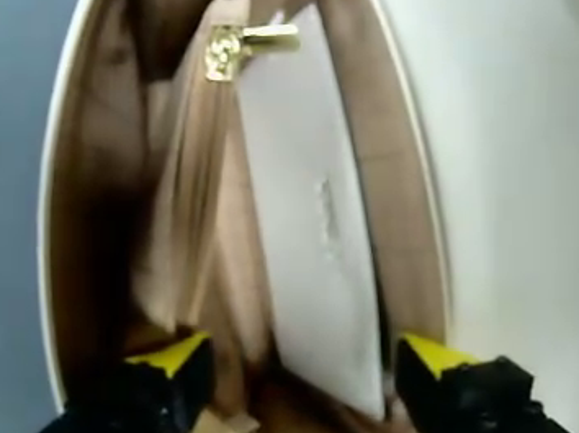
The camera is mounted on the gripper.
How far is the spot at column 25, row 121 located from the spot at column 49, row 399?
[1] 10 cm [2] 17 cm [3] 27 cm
2

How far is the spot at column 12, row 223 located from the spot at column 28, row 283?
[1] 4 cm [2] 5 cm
1

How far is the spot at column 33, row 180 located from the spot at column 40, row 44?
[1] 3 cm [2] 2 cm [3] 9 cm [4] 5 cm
3

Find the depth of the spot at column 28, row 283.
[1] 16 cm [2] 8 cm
1

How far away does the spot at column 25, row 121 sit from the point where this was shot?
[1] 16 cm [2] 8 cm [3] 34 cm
1

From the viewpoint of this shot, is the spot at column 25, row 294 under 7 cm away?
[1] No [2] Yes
1

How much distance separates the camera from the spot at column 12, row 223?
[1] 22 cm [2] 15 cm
2

